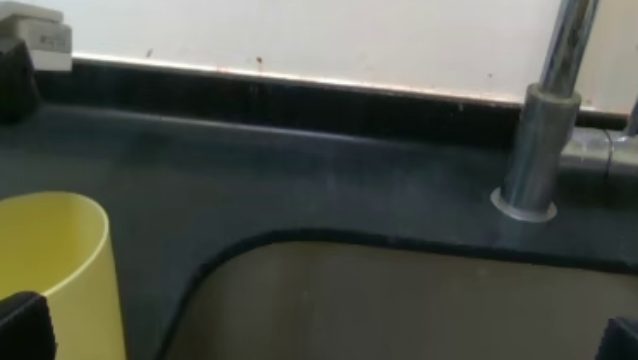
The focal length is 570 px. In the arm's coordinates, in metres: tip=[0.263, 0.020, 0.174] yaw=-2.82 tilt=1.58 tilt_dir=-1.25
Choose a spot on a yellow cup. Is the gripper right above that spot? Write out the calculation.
Yellow cup: at (45, 228)
Where the gripper would land: below the picture
Error right in the picture ~ -0.126 m
Error up in the picture ~ 0.132 m
Picture right, in the arm's axes = (cos(yaw), sin(yaw)) = (cos(-2.82), sin(-2.82)) = (-0.949, -0.316)
Picture up, in the arm's axes = (-sin(yaw), cos(yaw)) = (0.316, -0.949)
Move = error right * picture right + error up * picture up = -0.126 * (-0.949, -0.316) + 0.132 * (0.316, -0.949) = (0.161, -0.085) m
New position = tip + move = (0.263, 0.020) + (0.161, -0.085) = (0.424, -0.065) m
Length of the move = sqrt(0.161**2 + (-0.085)**2) = 0.182 m
Lined up (within 0.02 m)? 0.182 >= 0.02, so no
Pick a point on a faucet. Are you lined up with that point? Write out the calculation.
Faucet: at (554, 147)
Where the gripper would land: below the picture
Error right in the picture ~ 0.156 m
Error up in the picture ~ 0.262 m
Picture right, in the arm's axes = (cos(yaw), sin(yaw)) = (cos(-2.82), sin(-2.82)) = (-0.949, -0.316)
Picture up, in the arm's axes = (-sin(yaw), cos(yaw)) = (0.316, -0.949)
Move = error right * picture right + error up * picture up = 0.156 * (-0.949, -0.316) + 0.262 * (0.316, -0.949) = (-0.065, -0.298) m
New position = tip + move = (0.263, 0.020) + (-0.065, -0.298) = (0.198, -0.278) m
Length of the move = sqrt((-0.065)**2 + (-0.298)**2) = 0.305 m
Lined up (within 0.02 m)? 0.305 >= 0.02, so no
